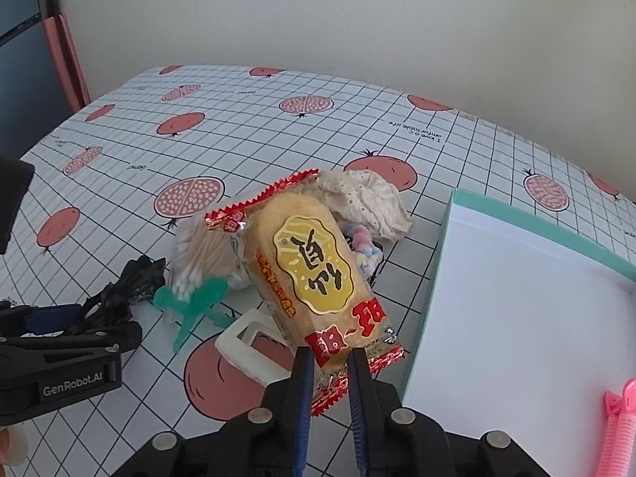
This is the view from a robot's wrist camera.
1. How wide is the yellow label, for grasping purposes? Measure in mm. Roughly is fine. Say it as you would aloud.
twenty-two millimetres
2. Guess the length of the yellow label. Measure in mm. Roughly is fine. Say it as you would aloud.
forty-two millimetres
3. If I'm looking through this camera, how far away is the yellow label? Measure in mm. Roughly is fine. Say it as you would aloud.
one hundred twenty-one millimetres
